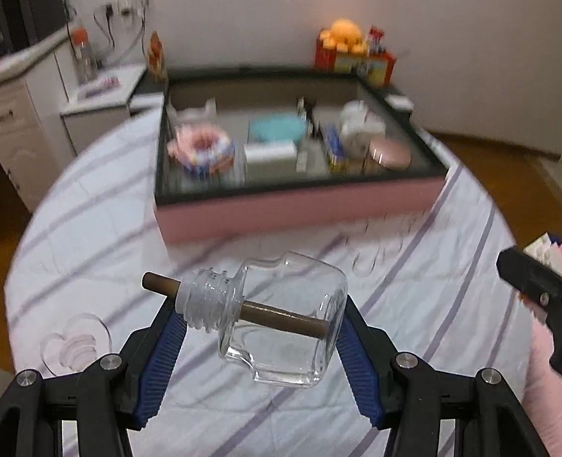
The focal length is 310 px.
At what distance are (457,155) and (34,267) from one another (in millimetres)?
2100

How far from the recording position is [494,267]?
0.269 m

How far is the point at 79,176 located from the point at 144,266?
0.542ft

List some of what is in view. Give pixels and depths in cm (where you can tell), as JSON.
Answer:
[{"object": "striped bedspread", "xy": [238, 432], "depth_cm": 16.6}, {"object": "brown stick", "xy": [263, 308], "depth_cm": 10.6}, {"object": "clear glass bottle", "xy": [287, 328]}, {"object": "pink tray", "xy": [302, 209], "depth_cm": 26.3}]

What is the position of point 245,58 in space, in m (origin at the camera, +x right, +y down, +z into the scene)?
(-0.153, -0.797, 1.268)

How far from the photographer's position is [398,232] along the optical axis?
290mm

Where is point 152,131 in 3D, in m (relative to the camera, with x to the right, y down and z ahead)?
(-0.168, -0.129, 0.365)

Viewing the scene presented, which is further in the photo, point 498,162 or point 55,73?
point 498,162

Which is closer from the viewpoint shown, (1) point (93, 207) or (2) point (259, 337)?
(2) point (259, 337)

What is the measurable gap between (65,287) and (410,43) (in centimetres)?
172.1

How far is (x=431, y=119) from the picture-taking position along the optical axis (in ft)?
5.508

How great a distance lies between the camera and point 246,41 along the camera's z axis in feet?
3.940

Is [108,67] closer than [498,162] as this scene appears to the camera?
Yes

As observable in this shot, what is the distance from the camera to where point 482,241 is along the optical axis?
29.2 cm

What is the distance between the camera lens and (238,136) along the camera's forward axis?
0.361m

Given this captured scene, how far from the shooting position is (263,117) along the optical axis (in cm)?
39.5

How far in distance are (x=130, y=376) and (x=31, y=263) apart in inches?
9.78

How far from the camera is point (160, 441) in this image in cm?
15.3
